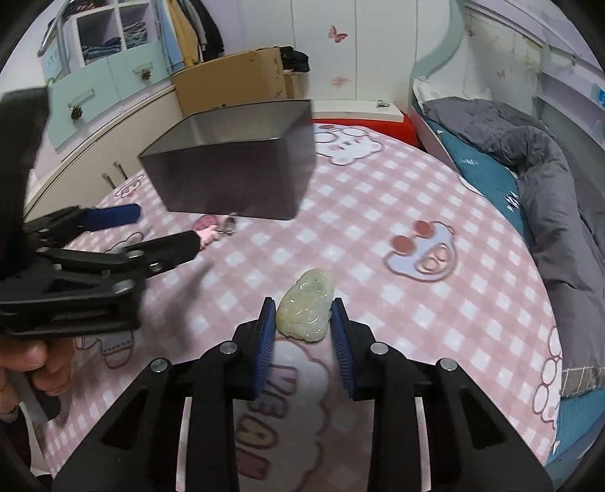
Operator: Report the depth value at the bed at (x=487, y=166). Use inches. Leave out the unit.
Robot: 27.3
Operator: From where this photo was taken, how far away is the red-sided low box at (x=378, y=117) (inches)? Leave out the unit.
Robot: 45.7
Operator: Point (x=223, y=76) vs the pink checked cloth at (x=363, y=211), which is nearer the lens?
Robot: pink checked cloth at (x=363, y=211)
